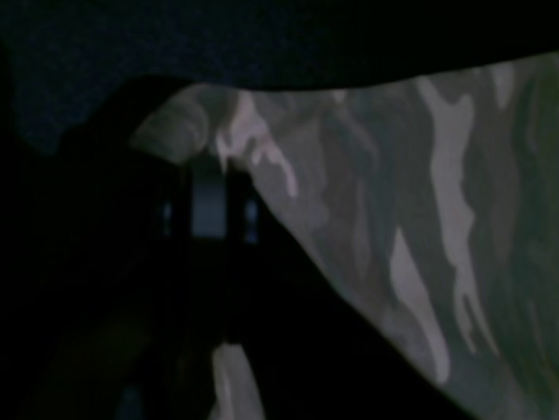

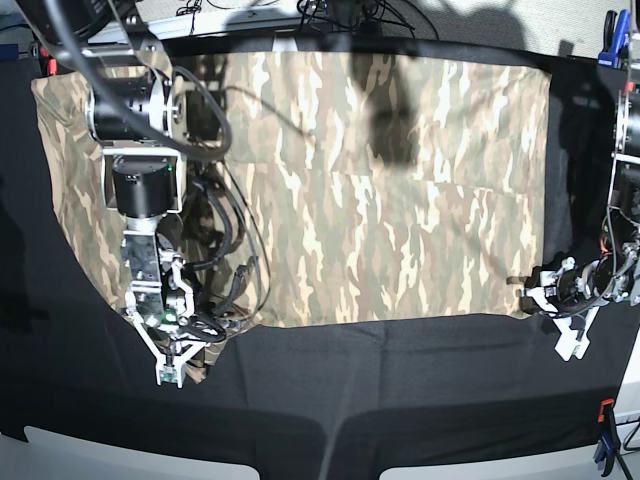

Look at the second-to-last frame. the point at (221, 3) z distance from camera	13.8 centimeters
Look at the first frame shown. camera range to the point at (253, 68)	14.1 centimeters
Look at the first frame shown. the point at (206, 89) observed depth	13.4 centimeters
